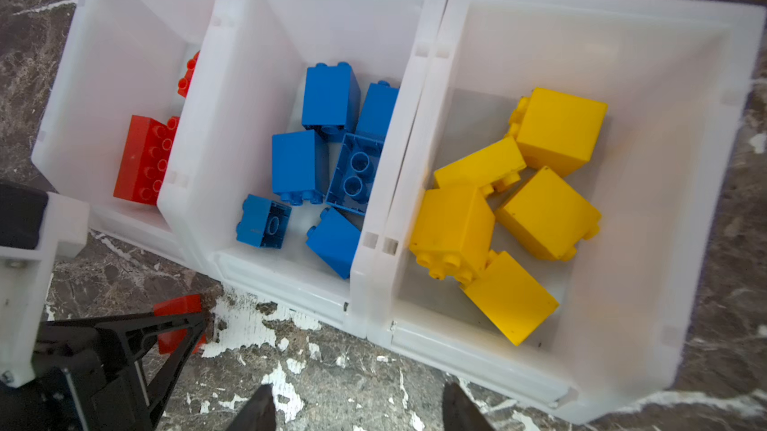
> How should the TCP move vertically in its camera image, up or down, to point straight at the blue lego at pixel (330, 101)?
up
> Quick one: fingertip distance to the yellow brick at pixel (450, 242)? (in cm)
9.0
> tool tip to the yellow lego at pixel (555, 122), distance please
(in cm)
17.2
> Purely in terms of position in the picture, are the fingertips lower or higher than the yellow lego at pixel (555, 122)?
lower
